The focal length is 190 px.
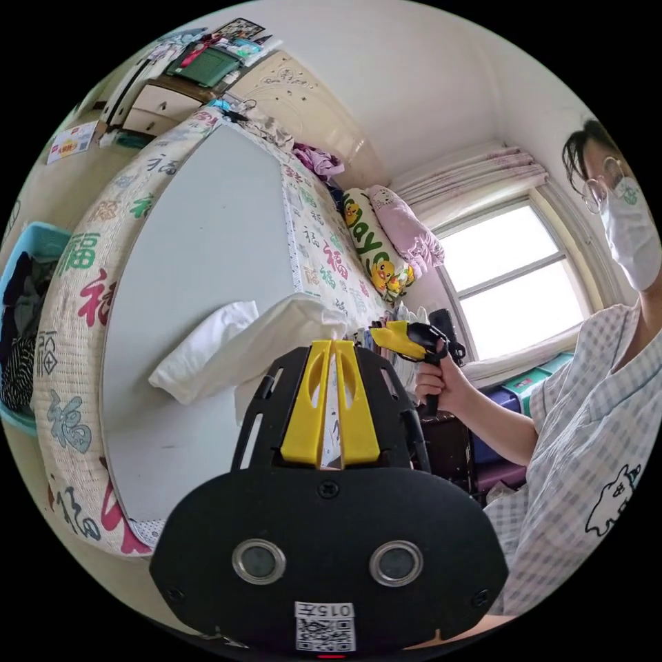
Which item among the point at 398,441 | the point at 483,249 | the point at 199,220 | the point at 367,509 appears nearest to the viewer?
the point at 367,509

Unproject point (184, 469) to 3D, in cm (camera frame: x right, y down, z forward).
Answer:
(-22.5, 19.7, 19.5)

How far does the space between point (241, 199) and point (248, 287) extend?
358mm

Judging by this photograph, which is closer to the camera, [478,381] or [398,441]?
[398,441]

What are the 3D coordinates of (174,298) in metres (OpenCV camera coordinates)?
(-0.283, -0.069, 0.269)

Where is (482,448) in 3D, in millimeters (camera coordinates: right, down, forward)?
(865, 646, 827)

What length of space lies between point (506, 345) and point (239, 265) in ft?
6.802

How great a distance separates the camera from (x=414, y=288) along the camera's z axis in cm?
172.1

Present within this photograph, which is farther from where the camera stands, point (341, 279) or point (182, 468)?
point (341, 279)

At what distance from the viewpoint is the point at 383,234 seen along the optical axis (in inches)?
48.83

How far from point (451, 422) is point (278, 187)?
1.491 metres

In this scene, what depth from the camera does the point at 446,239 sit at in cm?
172.0

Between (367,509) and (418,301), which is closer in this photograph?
(367,509)

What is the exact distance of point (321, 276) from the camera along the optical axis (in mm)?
760

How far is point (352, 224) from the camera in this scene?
136.2 centimetres

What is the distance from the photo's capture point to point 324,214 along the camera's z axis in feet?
3.622

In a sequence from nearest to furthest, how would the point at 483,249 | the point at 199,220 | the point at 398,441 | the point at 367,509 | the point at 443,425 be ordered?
the point at 367,509
the point at 398,441
the point at 199,220
the point at 443,425
the point at 483,249

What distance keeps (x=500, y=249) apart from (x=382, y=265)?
141.5 centimetres

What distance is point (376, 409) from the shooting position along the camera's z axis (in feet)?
0.254

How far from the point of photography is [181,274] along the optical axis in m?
0.287

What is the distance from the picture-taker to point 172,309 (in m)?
0.261

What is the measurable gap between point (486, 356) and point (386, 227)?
144.5 centimetres

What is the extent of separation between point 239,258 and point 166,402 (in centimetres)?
35.8
